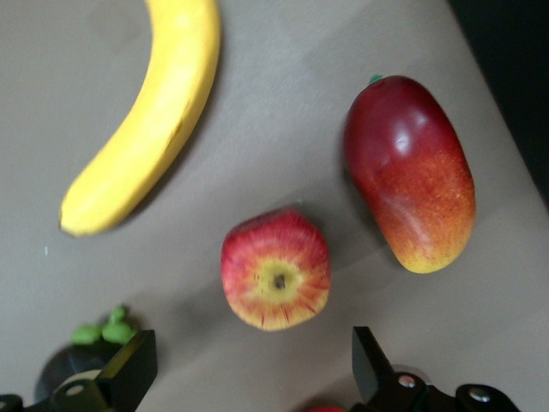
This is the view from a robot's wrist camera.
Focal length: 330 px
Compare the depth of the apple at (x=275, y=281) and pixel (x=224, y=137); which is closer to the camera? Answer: apple at (x=275, y=281)
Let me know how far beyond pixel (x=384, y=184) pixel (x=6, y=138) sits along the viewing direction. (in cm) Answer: 3.7
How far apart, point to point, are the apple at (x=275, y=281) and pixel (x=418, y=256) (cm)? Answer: 8.7
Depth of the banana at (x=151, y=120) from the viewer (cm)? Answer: 18.5
